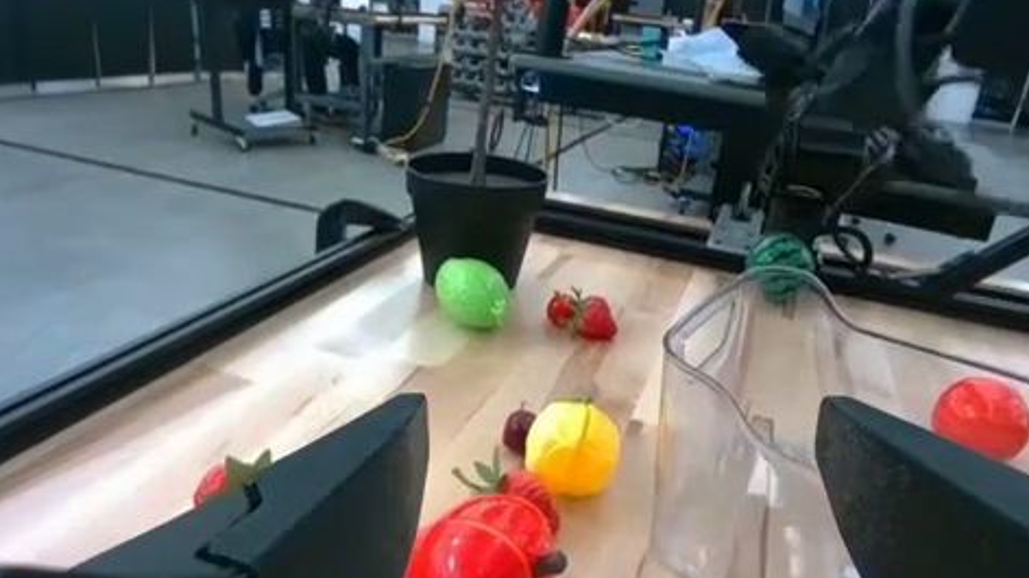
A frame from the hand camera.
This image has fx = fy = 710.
- Give your best guess for how wide the yellow fruit is. In centimetres, please.
- Roughly 4.8 cm
- How far away from the viewer does the yellow fruit sit (centimetres)?
- Roughly 36.4 cm
